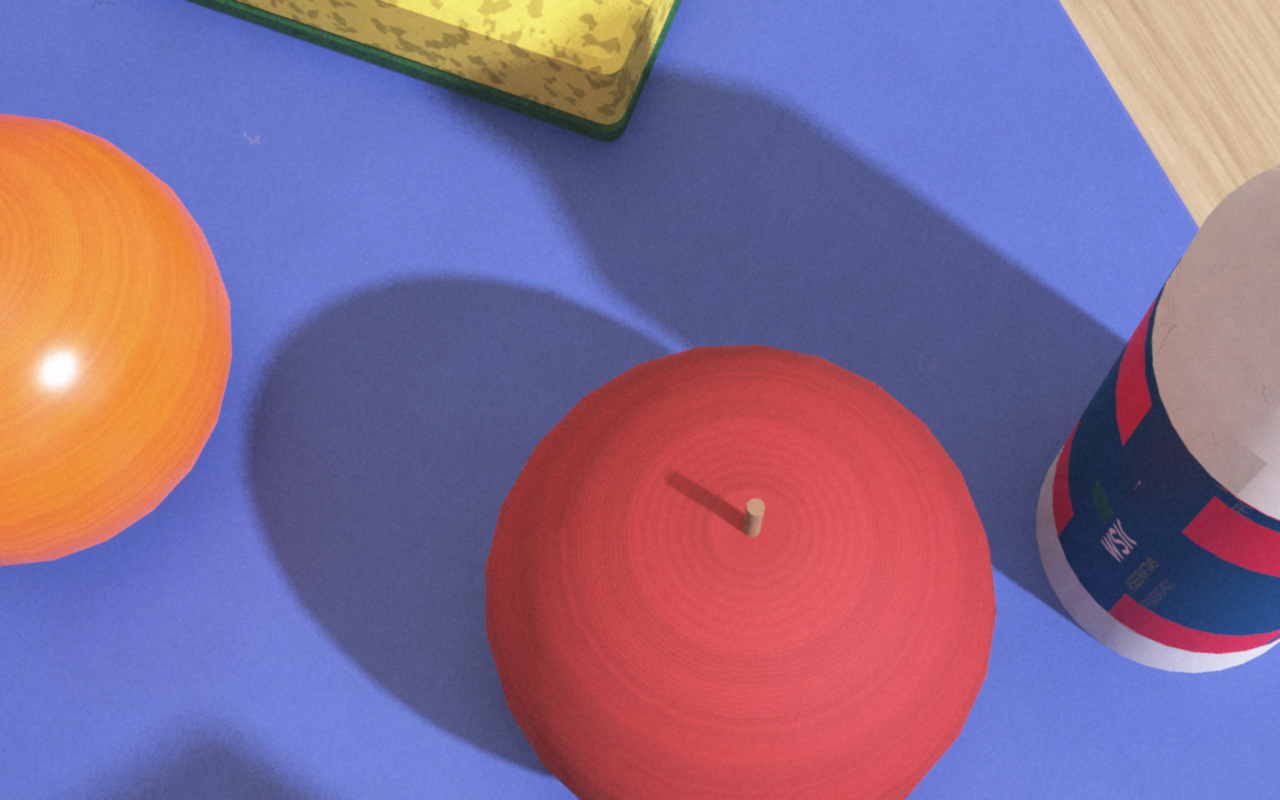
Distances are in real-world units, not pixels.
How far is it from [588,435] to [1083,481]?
0.086m

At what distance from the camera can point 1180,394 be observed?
0.847 feet

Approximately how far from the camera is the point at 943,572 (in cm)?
27.5

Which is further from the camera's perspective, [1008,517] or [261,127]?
[261,127]

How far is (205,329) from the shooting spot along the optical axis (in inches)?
12.26

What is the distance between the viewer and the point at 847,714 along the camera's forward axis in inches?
10.51

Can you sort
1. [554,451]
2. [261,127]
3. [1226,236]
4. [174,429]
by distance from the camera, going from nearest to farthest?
[1226,236] < [554,451] < [174,429] < [261,127]

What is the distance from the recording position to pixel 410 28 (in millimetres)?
361

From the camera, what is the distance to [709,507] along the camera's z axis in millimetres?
269

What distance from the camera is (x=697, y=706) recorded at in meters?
0.265

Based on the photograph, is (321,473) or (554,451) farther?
(321,473)

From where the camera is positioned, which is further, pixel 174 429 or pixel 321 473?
pixel 321 473

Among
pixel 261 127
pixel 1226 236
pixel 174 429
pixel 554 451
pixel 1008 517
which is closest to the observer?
pixel 1226 236

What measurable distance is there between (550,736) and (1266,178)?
0.428ft

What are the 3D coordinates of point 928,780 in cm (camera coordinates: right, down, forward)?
(5.1, 6.7, 32.9)

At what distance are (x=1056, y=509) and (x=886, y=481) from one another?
6.5cm

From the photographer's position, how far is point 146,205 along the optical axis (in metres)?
0.307

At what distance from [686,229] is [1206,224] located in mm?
130

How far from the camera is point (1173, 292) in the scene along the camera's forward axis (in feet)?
0.853

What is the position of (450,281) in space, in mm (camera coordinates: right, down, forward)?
(-37, -23, 364)

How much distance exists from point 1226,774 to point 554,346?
5.71 inches

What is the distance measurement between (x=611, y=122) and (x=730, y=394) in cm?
10.3

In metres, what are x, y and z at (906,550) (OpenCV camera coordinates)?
(0.039, 0.022, 0.272)
